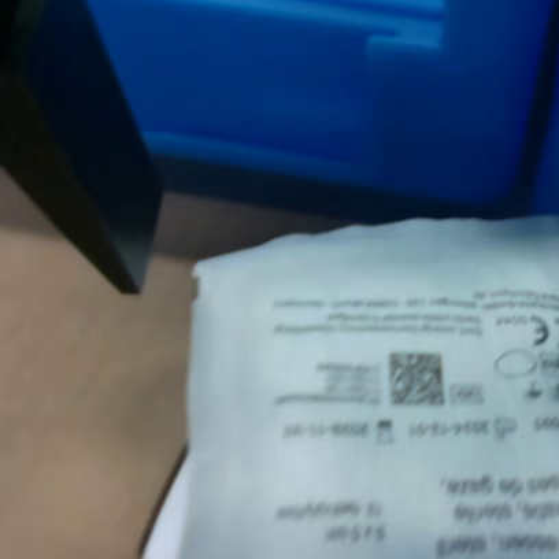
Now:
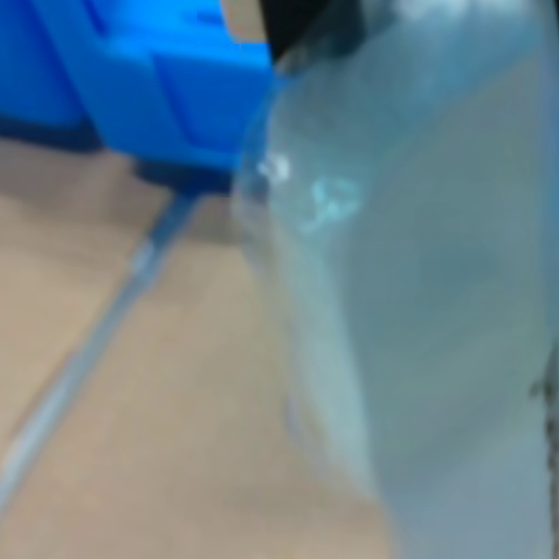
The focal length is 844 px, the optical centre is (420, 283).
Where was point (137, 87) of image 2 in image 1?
out of view
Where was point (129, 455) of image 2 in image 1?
out of view
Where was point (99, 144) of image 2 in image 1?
out of view
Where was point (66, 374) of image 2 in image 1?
out of view
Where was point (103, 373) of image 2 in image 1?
out of view
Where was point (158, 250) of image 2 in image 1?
out of view
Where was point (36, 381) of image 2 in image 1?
out of view
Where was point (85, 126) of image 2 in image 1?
out of view
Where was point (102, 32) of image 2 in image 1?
out of view
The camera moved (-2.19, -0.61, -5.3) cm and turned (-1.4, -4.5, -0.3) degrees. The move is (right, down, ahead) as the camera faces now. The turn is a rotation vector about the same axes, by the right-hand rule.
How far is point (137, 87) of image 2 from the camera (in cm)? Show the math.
Same point in image 1: out of view, so can't triangulate
Estimated depth ≈ 21.4 cm
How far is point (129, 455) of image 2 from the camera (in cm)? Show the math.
Same point in image 1: out of view, so can't triangulate
Estimated depth ≈ 19.8 cm
